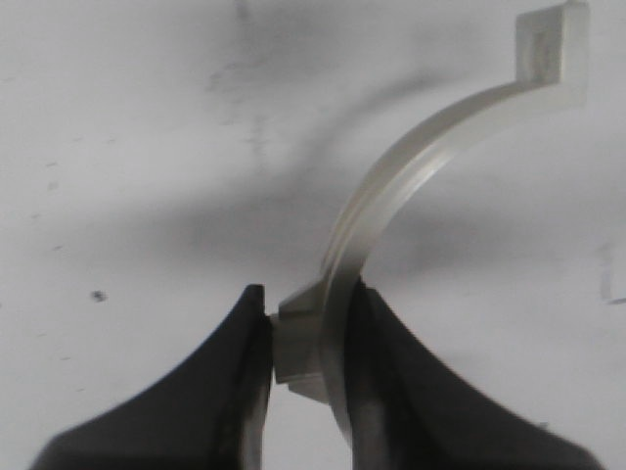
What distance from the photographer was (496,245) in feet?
0.629

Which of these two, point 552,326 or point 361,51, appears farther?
point 552,326

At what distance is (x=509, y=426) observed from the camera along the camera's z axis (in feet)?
0.222

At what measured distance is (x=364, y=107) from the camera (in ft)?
0.575

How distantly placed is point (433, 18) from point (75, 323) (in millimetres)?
177

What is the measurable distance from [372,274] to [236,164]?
0.227ft

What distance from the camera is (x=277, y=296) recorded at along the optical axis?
0.193 m

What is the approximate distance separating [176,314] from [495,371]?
0.136 meters

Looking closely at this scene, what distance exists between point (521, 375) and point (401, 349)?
0.472ft

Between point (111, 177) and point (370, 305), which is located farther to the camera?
point (111, 177)

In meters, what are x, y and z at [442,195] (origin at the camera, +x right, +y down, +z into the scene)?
(0.050, -0.007, 0.185)

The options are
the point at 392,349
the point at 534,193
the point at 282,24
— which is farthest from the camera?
the point at 534,193

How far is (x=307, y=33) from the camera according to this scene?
168mm

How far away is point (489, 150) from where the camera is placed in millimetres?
182

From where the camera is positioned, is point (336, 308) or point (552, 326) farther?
point (552, 326)

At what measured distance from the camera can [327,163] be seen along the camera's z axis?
18.0cm

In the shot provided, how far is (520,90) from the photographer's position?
120mm

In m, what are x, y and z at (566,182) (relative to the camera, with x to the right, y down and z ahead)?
(0.098, -0.012, 0.186)

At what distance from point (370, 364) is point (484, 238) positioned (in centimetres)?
10.9

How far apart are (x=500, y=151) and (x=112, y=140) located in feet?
0.469

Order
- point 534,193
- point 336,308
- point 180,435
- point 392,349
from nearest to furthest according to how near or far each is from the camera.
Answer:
point 180,435, point 392,349, point 336,308, point 534,193

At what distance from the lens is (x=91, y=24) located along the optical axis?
16.3cm

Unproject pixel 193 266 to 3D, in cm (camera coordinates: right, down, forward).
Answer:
(-4.7, 2.1, 18.8)
